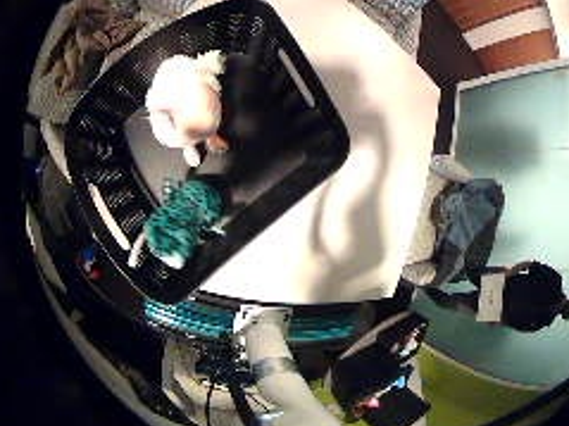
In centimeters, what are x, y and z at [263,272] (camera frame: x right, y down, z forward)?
(-4.8, 12.3, 38.4)

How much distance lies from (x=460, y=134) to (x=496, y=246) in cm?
153.5

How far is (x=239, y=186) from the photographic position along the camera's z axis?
332mm

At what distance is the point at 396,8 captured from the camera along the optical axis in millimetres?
477

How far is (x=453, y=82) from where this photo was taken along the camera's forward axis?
1295 millimetres

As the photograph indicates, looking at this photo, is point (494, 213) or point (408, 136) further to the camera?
point (494, 213)

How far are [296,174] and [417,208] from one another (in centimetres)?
42.6

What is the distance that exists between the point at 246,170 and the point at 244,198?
52 millimetres

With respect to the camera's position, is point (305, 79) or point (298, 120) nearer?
point (305, 79)

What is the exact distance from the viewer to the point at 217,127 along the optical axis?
0.258 metres

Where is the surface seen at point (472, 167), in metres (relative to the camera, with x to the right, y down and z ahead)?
(2.143, -0.389, 1.255)

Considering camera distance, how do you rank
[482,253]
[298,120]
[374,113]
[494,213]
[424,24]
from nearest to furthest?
[298,120], [374,113], [494,213], [482,253], [424,24]

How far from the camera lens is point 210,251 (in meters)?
0.275

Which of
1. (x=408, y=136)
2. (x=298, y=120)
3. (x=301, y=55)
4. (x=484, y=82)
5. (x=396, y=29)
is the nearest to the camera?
(x=301, y=55)

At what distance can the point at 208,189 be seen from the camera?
0.273 meters

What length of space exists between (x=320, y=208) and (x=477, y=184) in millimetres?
1332

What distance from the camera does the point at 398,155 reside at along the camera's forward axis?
1.321 feet

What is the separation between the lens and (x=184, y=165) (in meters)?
0.303

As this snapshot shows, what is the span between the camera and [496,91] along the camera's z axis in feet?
2.455

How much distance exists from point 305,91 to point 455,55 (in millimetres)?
3680

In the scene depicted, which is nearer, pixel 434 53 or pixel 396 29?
pixel 396 29

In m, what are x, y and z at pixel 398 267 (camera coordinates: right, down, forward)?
(0.339, 0.193, 0.487)

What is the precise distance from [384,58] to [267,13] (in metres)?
0.392
